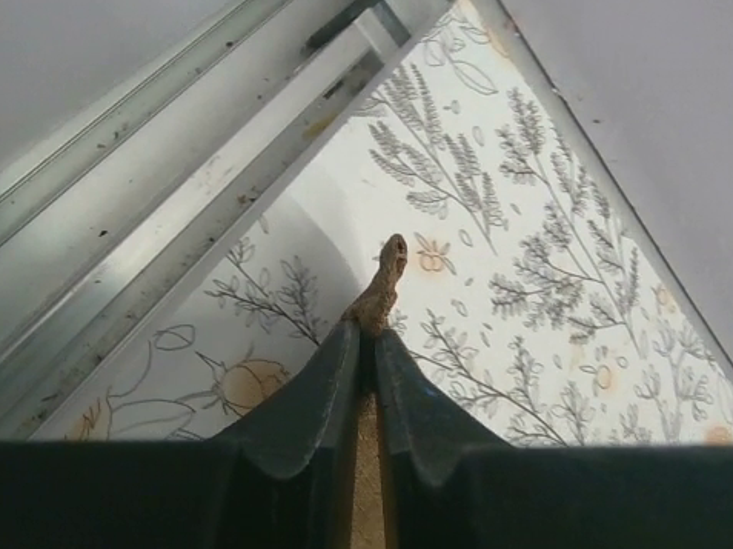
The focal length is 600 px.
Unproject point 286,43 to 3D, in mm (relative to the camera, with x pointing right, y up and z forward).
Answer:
(-30, 86, 224)

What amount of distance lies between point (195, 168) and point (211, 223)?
17 millimetres

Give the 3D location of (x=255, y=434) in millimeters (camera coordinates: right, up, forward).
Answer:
(-15, -21, 81)

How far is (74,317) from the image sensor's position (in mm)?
153

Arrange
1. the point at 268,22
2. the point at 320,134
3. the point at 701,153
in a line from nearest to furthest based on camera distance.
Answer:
the point at 320,134 < the point at 268,22 < the point at 701,153

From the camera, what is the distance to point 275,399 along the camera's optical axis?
0.315 feet

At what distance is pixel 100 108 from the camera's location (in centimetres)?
18.9

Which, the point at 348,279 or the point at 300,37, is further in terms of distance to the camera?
the point at 300,37

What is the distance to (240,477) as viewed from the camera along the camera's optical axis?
40 mm

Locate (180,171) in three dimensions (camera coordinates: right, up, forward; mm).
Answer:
(-61, 34, 199)

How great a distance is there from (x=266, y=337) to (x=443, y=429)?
3.40 inches

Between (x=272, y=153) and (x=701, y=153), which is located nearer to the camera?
(x=272, y=153)

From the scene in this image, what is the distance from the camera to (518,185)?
0.715 ft

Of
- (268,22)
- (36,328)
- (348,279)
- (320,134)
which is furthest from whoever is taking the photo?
(268,22)

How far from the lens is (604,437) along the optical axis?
0.233 meters

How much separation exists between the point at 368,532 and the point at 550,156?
0.151m

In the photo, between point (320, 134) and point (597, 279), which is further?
point (597, 279)

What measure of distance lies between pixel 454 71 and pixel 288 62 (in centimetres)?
6.3

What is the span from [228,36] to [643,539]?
21.8cm

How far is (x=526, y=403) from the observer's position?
21.1 cm

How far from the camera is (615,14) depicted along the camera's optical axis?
0.725 feet

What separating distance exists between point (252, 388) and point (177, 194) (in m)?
0.058

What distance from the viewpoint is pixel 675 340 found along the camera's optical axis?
265 mm
